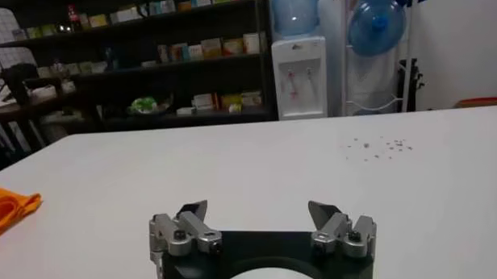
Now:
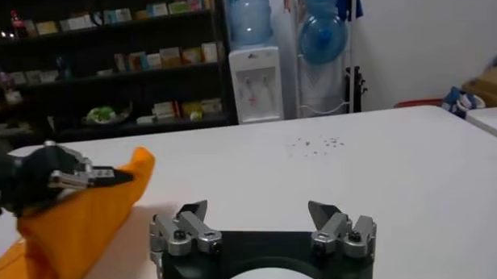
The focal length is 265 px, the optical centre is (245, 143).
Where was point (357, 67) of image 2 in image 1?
[415, 59]
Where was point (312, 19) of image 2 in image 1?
[365, 6]
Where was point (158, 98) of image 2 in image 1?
[198, 90]
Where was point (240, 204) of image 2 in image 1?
[288, 214]
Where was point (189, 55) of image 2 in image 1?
[230, 46]
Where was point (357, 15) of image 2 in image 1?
[420, 0]
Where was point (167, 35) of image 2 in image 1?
[209, 25]
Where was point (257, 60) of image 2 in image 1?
[302, 51]
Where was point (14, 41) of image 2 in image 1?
[69, 34]
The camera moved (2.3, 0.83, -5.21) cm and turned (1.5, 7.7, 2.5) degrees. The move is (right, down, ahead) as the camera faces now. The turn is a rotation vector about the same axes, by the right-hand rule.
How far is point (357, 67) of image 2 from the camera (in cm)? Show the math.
Match in image 1: (415, 59)
Lens distortion: small
Corrected for the turn = (415, 59) rotated by (-1.5, -7.7, -2.5) degrees = (364, 66)
Parallax in x = 364 - 357 = 7 px, too small to triangulate
Depth by eye ≈ 179.4 cm
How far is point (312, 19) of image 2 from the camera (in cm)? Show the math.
Match in image 1: (365, 6)
Lens distortion: small
Corrected for the turn = (365, 6) rotated by (-1.5, -7.7, -2.5) degrees = (318, 17)
Parallax in x = 318 - 312 = 6 px, too small to triangulate
Depth by eye ≈ 154.0 cm
